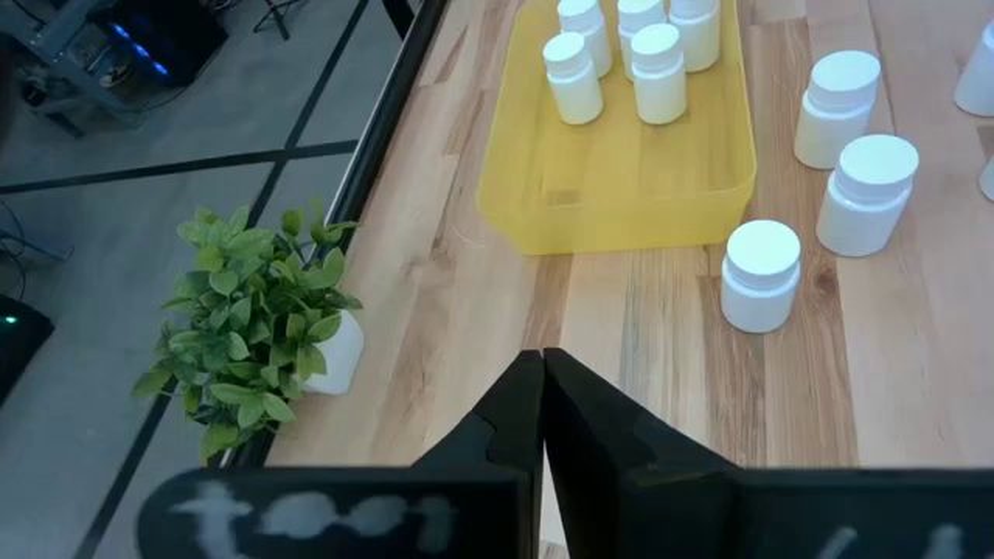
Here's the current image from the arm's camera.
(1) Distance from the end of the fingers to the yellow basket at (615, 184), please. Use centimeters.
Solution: 33.1 centimeters
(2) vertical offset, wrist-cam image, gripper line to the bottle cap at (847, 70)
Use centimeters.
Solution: up by 7.5 centimeters
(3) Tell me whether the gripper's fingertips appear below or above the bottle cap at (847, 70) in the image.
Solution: below
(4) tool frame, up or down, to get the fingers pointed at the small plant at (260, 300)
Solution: down
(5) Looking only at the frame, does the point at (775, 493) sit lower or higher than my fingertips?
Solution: lower
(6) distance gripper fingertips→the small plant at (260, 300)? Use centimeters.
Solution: 26.7 centimeters
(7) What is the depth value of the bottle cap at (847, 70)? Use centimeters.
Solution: 30.5 centimeters
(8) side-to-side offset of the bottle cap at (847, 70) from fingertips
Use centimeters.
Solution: right by 20.1 centimeters
